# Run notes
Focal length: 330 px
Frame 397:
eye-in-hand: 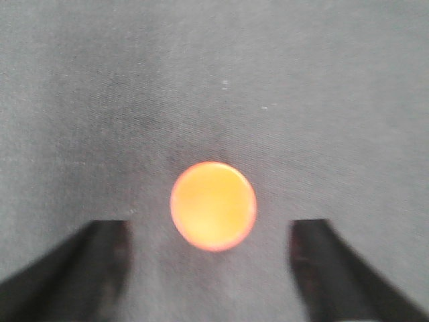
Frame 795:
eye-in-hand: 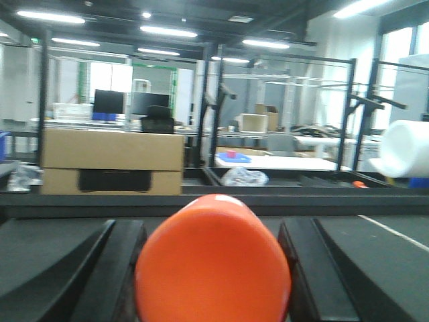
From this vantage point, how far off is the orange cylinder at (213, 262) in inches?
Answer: Estimated at 3.5 inches.
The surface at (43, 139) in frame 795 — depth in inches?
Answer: About 44.3 inches from the camera.
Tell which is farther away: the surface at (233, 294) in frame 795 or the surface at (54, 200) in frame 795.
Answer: The surface at (54, 200) in frame 795 is the farther one.
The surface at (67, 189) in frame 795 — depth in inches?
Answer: The depth is 45.1 inches.
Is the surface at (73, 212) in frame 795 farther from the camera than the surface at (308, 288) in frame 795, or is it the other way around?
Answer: The surface at (73, 212) in frame 795, I'd say.
